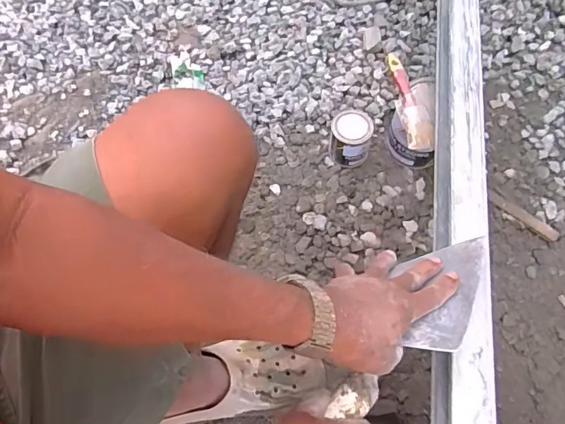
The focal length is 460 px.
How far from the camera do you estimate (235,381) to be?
2.054 ft

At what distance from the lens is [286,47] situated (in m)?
1.028

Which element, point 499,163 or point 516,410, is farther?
point 499,163

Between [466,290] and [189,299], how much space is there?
28.5 cm

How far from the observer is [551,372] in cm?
71.9

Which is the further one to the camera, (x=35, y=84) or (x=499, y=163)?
(x=35, y=84)

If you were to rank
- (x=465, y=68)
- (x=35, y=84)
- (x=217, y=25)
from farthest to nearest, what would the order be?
(x=217, y=25), (x=35, y=84), (x=465, y=68)

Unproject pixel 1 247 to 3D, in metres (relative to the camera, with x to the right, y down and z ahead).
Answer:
(-0.146, 0.019, 0.240)

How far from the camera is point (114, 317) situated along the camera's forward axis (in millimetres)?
284

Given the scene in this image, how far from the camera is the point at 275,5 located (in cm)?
109.2

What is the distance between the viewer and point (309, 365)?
0.664 meters

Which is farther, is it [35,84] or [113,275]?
[35,84]

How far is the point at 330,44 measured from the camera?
40.07 inches

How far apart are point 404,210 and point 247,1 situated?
65.2 cm

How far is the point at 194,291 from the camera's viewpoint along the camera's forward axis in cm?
29.8

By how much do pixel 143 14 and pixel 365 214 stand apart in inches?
28.32

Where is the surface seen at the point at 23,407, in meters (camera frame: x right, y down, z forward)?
(-0.196, 0.148, 0.350)

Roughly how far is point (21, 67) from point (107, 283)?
90.2 centimetres

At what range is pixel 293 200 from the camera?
83.0cm

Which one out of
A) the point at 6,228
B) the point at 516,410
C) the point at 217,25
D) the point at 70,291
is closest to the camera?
the point at 6,228

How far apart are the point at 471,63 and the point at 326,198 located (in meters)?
0.320

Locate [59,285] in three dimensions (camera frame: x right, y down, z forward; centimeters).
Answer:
(-12.7, 4.2, 26.3)

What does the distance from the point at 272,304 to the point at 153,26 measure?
944 mm
